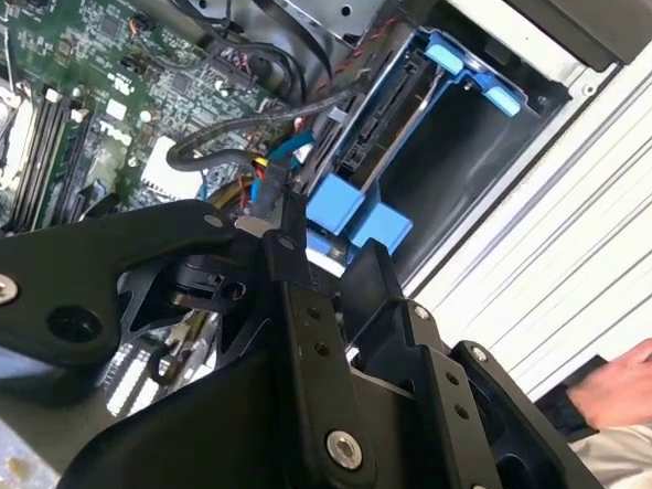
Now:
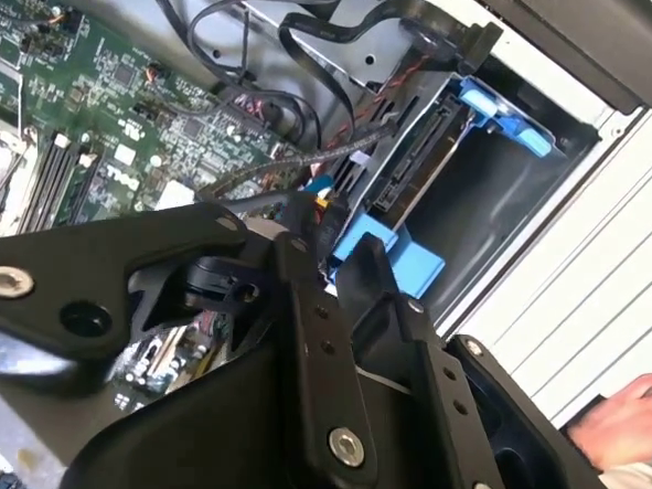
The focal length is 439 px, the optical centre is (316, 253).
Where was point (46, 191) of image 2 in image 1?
[43, 146]
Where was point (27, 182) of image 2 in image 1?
[24, 137]
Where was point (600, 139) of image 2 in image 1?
[570, 98]
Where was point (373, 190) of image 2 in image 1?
[343, 149]
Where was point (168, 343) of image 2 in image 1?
hidden
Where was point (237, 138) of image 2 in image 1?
[225, 93]
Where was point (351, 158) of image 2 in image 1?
[329, 115]
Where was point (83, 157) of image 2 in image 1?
[74, 112]
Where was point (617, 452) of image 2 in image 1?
[616, 413]
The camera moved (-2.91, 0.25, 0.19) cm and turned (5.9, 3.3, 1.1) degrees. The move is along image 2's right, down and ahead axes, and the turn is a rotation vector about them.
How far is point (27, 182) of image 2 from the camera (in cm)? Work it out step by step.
Match in image 1: (24, 137)
Lens distortion: small
Without the rotation = (24, 137) rotated by (-5.9, -3.3, -1.1) degrees = (-9, 186)
Disparity in x = -9 − 27 = -36 px
Pixels from centre = -9 − 316 = -325 px
Depth = (focal length × move right − pixels from centre × move ahead) / disparity = (439 × (-2.91) − (-325) × 0.19) / (-36) = (-1277.49 − (-61.75)) / (-36) = -1215.74 / (-36) = 33.8 cm
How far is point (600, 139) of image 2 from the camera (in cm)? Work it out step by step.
Match in image 1: (570, 98)
Lens distortion: small
Without the rotation = (570, 98) rotated by (-5.9, -3.3, -1.1) degrees = (528, 147)
Disparity in x = 528 − 600 = -72 px
Pixels from centre = 528 − 316 = 212 px
Depth = (focal length × move right − pixels from centre × move ahead) / disparity = (439 × (-2.91) − 212 × 0.19) / (-72) = (-1277.49 − 40.28) / (-72) = -1317.77 / (-72) = 18.3 cm
